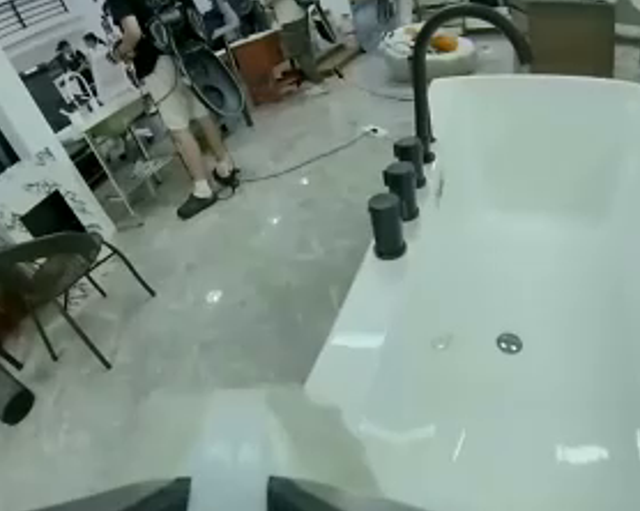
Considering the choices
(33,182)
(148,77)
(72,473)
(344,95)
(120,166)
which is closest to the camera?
(72,473)

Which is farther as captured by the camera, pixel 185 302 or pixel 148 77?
pixel 148 77

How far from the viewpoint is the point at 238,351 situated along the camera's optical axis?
115.6 cm

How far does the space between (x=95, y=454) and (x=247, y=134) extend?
2.92 metres

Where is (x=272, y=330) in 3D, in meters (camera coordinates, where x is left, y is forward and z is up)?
(0.162, 1.207, -0.264)

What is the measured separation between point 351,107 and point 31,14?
7796 millimetres

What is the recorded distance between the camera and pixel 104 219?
214.2 centimetres

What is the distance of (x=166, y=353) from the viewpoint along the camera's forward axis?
3.946 feet

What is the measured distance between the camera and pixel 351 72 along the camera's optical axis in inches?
163.63

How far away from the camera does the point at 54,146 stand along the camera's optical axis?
1777 millimetres

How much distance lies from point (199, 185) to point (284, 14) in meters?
2.55

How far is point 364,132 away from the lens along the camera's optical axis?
8.134ft

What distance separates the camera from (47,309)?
64.44 inches

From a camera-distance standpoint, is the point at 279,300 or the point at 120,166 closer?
the point at 279,300

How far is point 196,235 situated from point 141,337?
74.3 cm

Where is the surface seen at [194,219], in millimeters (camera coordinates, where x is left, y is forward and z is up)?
(754, 2039, 234)

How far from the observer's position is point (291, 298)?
4.333 ft

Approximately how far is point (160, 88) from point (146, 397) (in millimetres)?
1776

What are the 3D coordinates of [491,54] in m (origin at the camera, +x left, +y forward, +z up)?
(-1.887, 3.534, 2.139)

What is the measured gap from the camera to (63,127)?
1.98m

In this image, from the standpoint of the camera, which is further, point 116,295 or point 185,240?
point 185,240

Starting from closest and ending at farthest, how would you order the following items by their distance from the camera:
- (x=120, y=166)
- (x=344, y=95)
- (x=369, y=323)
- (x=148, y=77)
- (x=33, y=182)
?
(x=369, y=323) < (x=33, y=182) < (x=148, y=77) < (x=120, y=166) < (x=344, y=95)

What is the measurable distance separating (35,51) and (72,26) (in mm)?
1054
